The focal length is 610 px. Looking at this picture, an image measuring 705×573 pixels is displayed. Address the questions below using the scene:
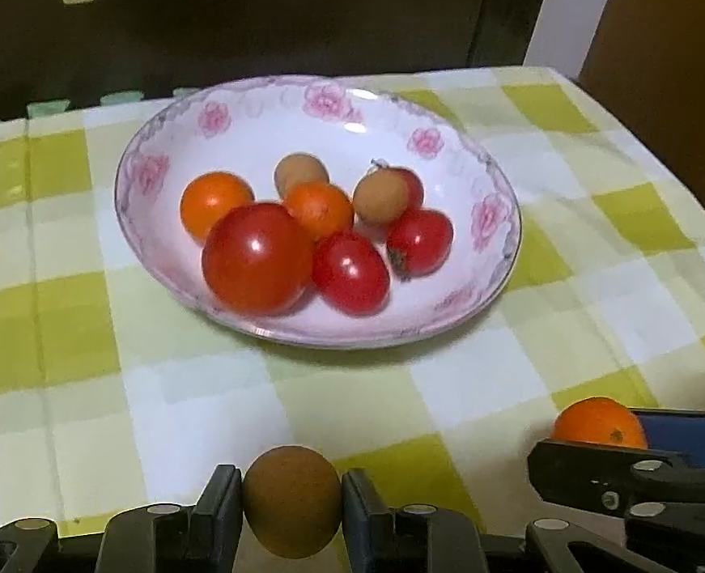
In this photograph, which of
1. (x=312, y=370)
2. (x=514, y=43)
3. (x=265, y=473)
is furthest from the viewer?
(x=514, y=43)

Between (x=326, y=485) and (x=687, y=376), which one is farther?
(x=687, y=376)

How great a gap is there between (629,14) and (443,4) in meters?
0.620

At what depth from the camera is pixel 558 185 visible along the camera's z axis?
1.125 feet

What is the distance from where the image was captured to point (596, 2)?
2.765 feet

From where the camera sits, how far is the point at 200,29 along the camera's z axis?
32.7cm

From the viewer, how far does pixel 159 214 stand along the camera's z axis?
252mm

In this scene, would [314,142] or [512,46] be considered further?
[512,46]

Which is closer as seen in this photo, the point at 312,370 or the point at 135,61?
the point at 312,370

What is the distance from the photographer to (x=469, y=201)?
288 millimetres

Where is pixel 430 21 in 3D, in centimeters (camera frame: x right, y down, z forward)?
(5.4, -17.5, 37.2)

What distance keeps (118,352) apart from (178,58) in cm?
19.9

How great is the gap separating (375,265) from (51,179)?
0.173 meters

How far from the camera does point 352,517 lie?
12.1 centimetres

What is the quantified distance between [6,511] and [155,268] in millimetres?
102

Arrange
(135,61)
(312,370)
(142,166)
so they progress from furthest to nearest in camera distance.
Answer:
(135,61)
(142,166)
(312,370)

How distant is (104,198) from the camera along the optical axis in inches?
10.85

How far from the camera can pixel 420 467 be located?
0.698 feet

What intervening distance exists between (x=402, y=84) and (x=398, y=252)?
0.176 metres

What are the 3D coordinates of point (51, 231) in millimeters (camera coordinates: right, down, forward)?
(-138, -28, 255)

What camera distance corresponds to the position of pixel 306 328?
0.231m

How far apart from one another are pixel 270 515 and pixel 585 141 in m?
0.338

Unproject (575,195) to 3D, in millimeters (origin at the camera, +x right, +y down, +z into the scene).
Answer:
(133, -56, 341)
